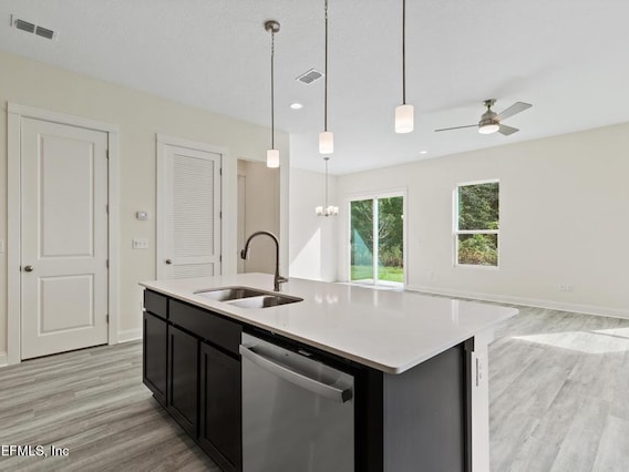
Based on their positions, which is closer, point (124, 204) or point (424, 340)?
point (424, 340)

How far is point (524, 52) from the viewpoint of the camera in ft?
9.95

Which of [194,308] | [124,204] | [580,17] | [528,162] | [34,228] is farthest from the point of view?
[528,162]

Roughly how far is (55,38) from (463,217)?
6.58m

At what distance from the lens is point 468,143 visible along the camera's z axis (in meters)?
5.93

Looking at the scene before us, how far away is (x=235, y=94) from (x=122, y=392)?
316 cm

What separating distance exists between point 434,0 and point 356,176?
6.09 meters

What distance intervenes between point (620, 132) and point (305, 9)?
201 inches

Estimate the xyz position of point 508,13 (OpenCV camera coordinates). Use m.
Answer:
(1.41, -1.62, 2.51)

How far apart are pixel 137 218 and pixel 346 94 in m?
2.76

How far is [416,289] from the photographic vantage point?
727 cm

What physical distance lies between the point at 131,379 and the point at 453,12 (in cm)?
374

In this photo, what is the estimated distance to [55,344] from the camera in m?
3.14

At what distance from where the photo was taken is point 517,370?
9.75 ft

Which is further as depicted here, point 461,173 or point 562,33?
point 461,173

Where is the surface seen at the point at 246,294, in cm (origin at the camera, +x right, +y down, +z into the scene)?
(-45, 38, 219)

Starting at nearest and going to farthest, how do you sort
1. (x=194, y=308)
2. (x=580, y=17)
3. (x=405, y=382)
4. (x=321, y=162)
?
(x=405, y=382)
(x=194, y=308)
(x=580, y=17)
(x=321, y=162)

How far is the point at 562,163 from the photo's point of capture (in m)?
5.45

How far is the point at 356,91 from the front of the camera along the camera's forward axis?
3.78 meters

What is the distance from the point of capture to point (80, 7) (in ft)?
7.59

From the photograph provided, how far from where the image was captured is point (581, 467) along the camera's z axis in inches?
70.0

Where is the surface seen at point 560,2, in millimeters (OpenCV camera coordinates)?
(1697, -1611, 2396)

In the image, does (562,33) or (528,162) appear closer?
(562,33)
